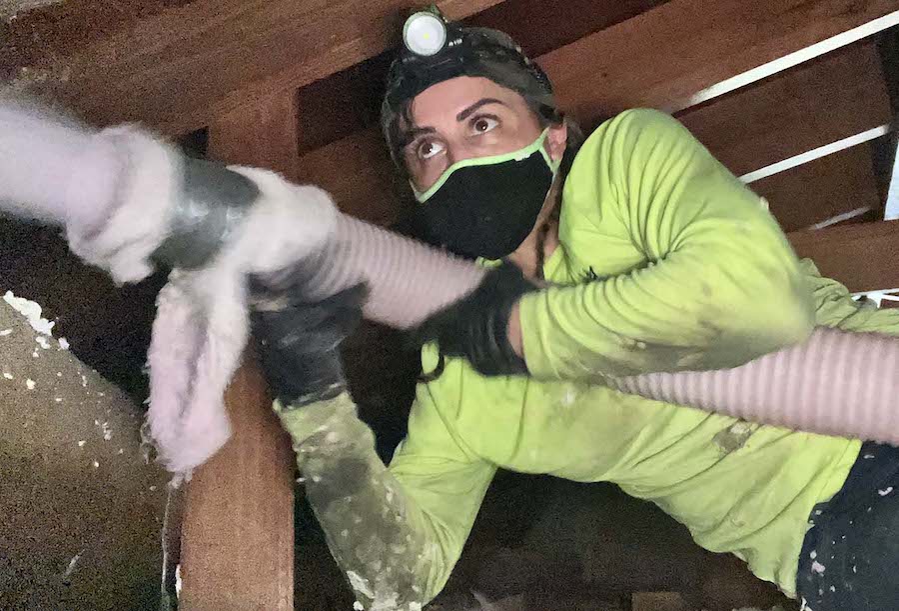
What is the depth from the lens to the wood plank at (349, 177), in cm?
137.4
